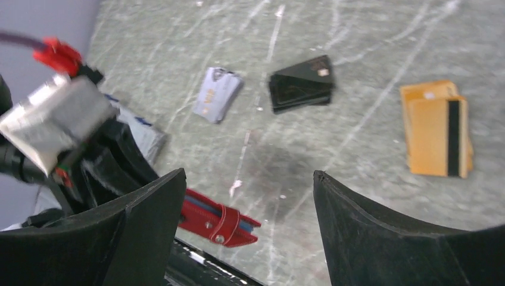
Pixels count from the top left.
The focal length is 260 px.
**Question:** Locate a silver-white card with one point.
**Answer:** (217,93)

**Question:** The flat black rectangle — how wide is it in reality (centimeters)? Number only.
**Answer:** 6.4

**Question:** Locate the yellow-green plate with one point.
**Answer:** not visible

